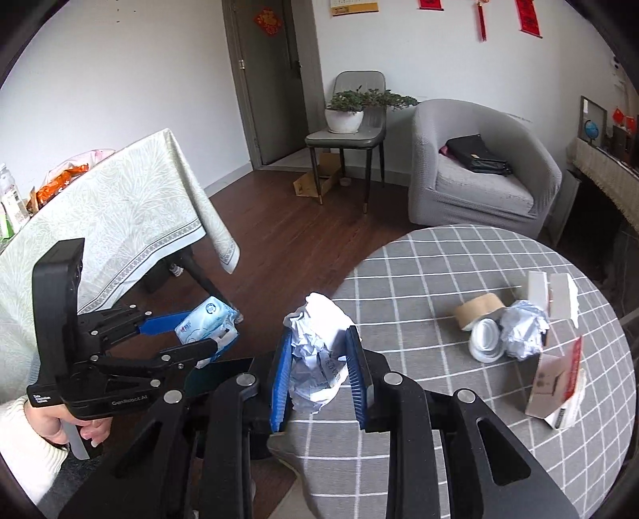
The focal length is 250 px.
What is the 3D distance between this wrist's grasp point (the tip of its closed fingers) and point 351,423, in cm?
9.9

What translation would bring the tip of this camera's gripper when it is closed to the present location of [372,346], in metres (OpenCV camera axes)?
(0.049, 0.036, 0.090)

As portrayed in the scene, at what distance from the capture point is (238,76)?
161.2 centimetres

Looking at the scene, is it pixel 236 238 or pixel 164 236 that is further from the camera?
pixel 236 238

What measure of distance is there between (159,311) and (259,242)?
25.15 inches

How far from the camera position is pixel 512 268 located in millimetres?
263

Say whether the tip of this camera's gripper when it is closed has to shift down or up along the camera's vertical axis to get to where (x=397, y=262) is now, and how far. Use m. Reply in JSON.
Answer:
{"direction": "up", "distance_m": 0.045}

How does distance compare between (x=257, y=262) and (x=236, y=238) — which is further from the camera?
(x=236, y=238)

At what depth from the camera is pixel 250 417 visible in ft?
0.203

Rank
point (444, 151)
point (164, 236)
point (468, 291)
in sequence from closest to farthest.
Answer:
point (468, 291), point (164, 236), point (444, 151)

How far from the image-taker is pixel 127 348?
832 millimetres

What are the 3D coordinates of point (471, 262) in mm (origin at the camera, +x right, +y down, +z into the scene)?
(204, -10, 283)

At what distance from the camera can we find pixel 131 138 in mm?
1133

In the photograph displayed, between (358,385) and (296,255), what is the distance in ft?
3.609

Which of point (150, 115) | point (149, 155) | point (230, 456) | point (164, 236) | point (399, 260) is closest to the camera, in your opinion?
point (230, 456)

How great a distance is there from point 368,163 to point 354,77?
66.3 centimetres

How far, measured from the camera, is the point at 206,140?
5.556 ft

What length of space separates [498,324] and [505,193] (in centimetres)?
91.6

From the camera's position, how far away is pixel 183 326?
210 mm

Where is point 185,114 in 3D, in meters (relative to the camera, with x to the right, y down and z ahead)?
(-1.032, -1.200, 1.409)

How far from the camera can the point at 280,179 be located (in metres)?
1.936

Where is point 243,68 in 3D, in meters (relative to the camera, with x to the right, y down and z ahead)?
(-0.683, -1.823, 1.581)

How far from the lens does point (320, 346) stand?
0.392 feet

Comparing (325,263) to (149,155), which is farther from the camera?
(325,263)

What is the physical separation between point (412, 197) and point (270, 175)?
4.823ft

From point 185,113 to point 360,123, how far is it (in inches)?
52.50

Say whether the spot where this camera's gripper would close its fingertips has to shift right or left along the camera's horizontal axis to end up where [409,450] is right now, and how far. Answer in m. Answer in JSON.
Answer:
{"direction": "right", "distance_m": 0.022}
